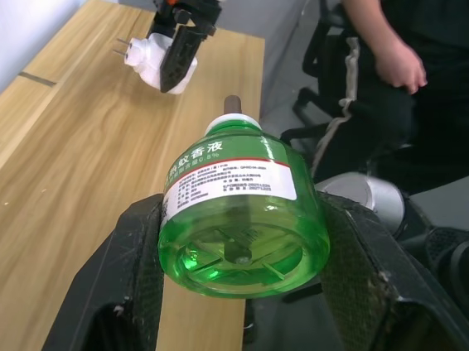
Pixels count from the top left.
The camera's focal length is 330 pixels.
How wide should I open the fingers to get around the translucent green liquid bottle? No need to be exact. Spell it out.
five centimetres
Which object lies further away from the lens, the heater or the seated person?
the seated person
